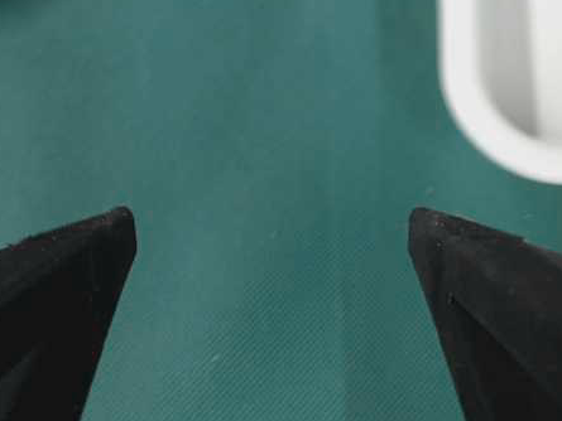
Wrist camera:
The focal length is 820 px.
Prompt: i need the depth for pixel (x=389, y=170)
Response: about 10.4 inches

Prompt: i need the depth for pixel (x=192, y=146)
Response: about 10.3 inches

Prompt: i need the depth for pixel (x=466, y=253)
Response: about 4.8 inches

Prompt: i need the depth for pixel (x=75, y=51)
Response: about 10.5 inches

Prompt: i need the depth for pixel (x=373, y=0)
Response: about 11.0 inches

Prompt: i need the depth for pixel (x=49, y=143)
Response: about 10.1 inches

